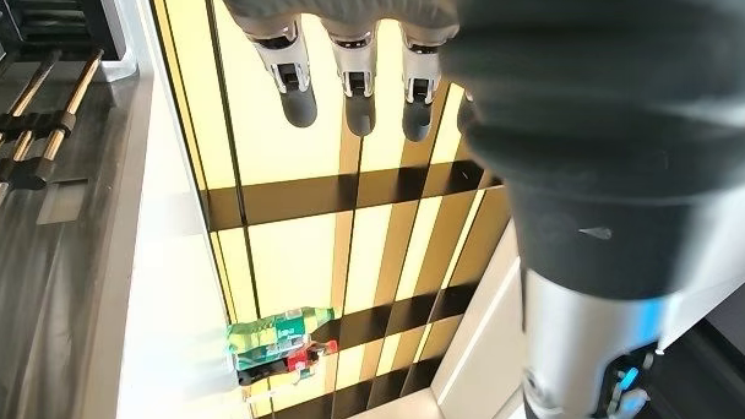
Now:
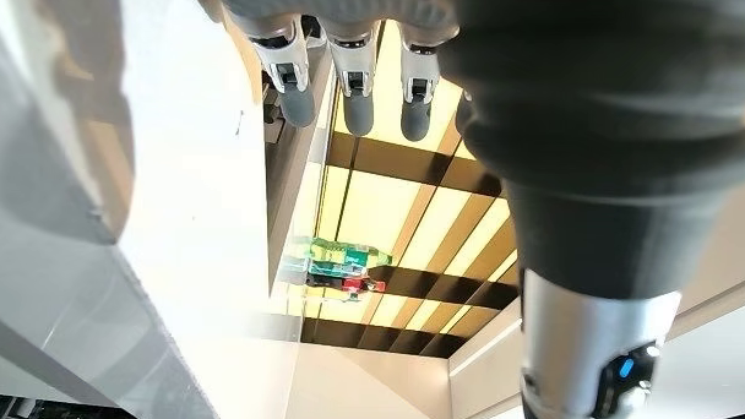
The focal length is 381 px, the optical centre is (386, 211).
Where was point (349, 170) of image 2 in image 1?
[244, 228]
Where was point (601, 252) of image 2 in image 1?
on the gripper
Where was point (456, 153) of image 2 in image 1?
[360, 168]
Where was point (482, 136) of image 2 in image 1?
on the gripper
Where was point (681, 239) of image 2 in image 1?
on the gripper
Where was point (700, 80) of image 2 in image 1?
on the gripper
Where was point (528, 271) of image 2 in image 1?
on the gripper
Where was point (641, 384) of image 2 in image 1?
on the gripper
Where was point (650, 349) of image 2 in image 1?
on the gripper
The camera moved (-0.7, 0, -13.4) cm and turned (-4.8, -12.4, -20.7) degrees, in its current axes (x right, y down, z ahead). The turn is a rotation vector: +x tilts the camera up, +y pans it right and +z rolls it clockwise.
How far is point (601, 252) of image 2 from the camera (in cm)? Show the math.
In image 1: it moves with the camera, so can't triangulate
Depth ~ 6.3 cm
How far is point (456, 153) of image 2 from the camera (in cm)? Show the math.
In image 1: (360, 168)
Lens distortion: small
Corrected for the turn = (360, 168) rotated by (4.8, 12.4, 20.7) degrees = (465, 143)
Shift in y = 143 - 153 = -10 px
Pixels from centre = 143 - 211 = -68 px
Depth = (focal length * move down - pixels from centre * move ahead) / shift = (381 * 0 - (-68) * (-13.4)) / (-10) = (0 - 911.2) / (-10) = -911.2 / (-10) = 91.1 cm
